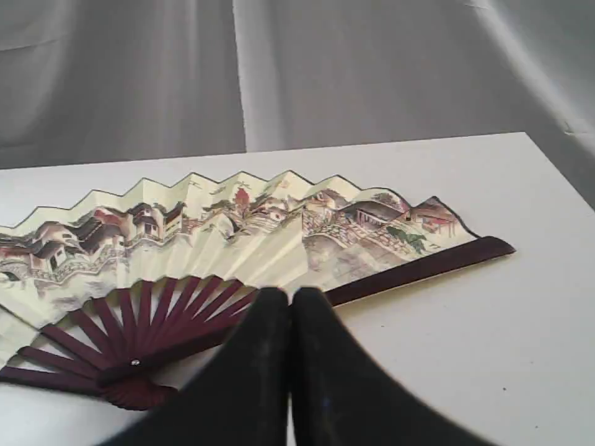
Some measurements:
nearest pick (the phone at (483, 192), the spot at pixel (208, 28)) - phone not visible
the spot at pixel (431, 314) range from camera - 410mm
